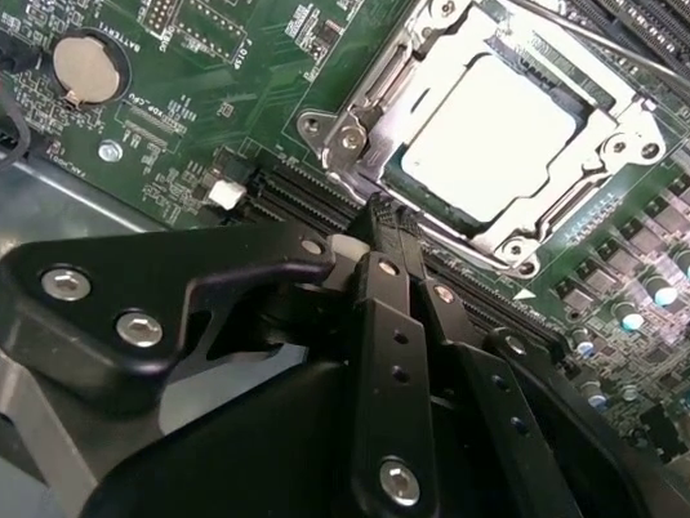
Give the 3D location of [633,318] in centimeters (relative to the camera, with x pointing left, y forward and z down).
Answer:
(-10.8, 18.9, 2.2)

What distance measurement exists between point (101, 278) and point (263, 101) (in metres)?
0.103

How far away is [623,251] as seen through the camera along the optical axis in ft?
0.578

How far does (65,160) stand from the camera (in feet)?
0.578

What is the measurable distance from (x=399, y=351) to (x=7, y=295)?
0.192 feet

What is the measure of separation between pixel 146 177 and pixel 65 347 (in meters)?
0.125

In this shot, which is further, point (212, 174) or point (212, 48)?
point (212, 174)

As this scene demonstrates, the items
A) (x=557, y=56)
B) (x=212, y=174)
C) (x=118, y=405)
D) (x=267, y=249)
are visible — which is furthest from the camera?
(x=212, y=174)

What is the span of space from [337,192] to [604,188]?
90 millimetres

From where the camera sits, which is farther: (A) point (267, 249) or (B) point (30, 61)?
(B) point (30, 61)

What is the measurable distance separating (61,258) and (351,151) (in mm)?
105

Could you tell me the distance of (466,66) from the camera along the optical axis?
14.6 cm

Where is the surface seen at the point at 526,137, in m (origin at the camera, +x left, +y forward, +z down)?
(-0.055, 0.155, -0.037)

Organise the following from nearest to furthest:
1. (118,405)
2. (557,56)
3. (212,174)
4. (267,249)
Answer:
1. (118,405)
2. (267,249)
3. (557,56)
4. (212,174)

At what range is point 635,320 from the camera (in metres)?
0.189

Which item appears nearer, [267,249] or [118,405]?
[118,405]

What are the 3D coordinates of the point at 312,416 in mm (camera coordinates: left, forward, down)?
(5, 75, 23)

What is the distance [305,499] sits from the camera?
63 millimetres

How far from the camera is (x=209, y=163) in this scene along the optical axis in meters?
0.174

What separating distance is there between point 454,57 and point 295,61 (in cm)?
4.7

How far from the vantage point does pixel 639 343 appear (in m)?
0.206

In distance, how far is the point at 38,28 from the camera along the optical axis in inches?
6.06

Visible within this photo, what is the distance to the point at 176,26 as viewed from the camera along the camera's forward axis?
0.497 feet
